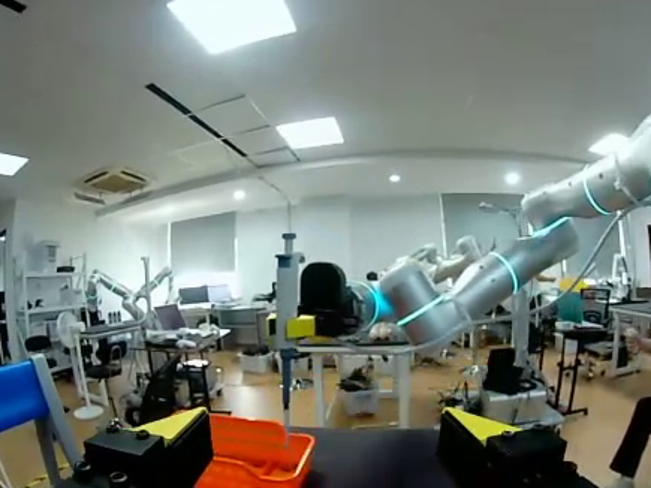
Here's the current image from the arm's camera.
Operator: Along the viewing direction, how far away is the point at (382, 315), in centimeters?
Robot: 59.5
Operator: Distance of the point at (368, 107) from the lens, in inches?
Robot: 105.2
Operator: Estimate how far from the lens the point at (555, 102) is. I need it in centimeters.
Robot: 209.2
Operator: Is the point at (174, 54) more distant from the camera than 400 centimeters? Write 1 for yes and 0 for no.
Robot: 0
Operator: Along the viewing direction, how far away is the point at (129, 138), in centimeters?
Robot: 261.3
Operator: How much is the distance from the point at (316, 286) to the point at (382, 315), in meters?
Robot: 0.189
